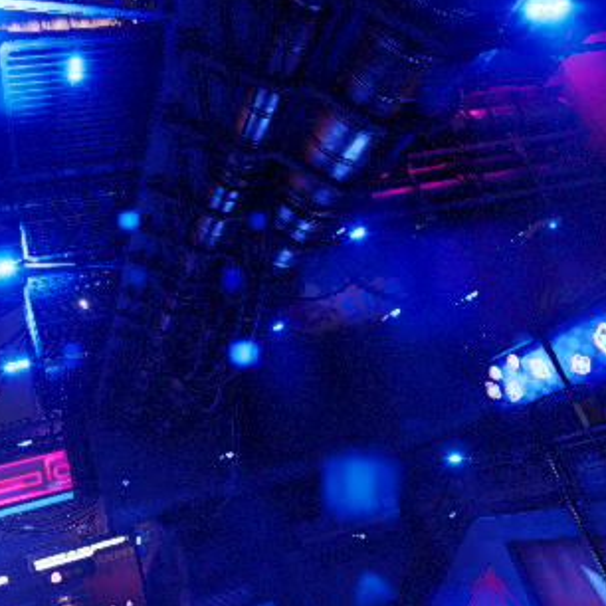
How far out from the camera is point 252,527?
3040 cm

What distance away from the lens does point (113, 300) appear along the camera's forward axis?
54.9 feet

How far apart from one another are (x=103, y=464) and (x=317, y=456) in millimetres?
10591

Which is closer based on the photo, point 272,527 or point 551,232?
point 551,232

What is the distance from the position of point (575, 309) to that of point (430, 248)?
9.45 m

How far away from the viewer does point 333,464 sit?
107 ft

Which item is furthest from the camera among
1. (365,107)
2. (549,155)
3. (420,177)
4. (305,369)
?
(305,369)

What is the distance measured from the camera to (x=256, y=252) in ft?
41.9

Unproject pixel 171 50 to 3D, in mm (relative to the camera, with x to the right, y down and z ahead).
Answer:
(-1841, -3487, 8416)

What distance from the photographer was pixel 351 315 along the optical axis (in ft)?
121

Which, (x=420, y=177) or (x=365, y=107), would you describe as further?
(x=420, y=177)

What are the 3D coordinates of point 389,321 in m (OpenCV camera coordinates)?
(4.12, 0.92, 34.67)

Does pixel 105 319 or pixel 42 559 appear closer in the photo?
pixel 105 319

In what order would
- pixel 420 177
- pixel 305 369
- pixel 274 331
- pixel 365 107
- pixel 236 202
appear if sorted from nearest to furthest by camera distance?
pixel 365 107
pixel 236 202
pixel 420 177
pixel 305 369
pixel 274 331

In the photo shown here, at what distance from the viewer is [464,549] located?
16630 mm

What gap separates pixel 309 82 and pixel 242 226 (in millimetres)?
4805

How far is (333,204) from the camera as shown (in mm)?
10833

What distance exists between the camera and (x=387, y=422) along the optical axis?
3270cm

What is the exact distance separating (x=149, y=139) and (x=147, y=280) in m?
5.85

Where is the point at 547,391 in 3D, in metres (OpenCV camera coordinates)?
(10.55, 3.89, 31.53)

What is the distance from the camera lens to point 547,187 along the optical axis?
25549 millimetres

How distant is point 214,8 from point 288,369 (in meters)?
25.5

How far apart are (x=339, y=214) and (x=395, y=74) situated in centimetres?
318
